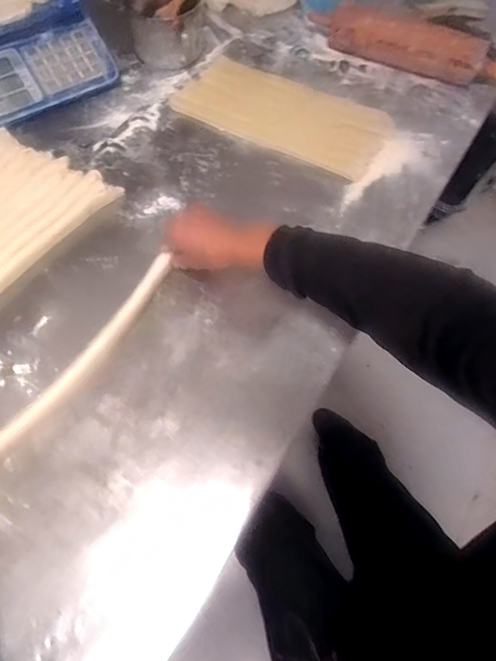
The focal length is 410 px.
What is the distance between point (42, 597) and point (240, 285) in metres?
0.441

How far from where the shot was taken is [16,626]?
0.420m

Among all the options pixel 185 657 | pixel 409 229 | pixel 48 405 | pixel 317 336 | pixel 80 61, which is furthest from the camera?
pixel 185 657

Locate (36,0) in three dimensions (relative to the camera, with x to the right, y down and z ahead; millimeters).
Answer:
(-373, -582, 727)

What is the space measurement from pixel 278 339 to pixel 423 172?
429mm

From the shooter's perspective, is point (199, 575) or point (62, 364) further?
point (62, 364)

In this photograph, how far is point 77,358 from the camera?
0.541m

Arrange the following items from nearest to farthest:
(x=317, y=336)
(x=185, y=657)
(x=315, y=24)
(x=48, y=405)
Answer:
(x=48, y=405) < (x=317, y=336) < (x=315, y=24) < (x=185, y=657)

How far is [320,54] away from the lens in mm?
870

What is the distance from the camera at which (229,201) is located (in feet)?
2.270

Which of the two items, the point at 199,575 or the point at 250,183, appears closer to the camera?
the point at 199,575

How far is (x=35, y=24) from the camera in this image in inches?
28.45

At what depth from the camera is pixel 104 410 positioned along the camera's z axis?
1.706 ft

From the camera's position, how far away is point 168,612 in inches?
17.11

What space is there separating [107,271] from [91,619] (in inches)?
17.19

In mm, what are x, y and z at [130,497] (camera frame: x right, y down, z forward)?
(-136, 194, 477)

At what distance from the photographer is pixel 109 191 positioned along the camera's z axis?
0.661 metres

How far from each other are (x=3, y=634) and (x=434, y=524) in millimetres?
626

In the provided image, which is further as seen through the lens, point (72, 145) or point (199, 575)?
point (72, 145)

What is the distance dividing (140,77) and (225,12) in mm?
283

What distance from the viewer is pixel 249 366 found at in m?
0.555

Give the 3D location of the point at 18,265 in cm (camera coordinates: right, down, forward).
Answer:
(-33.9, -9.6, 60.9)

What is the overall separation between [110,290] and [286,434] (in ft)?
1.079
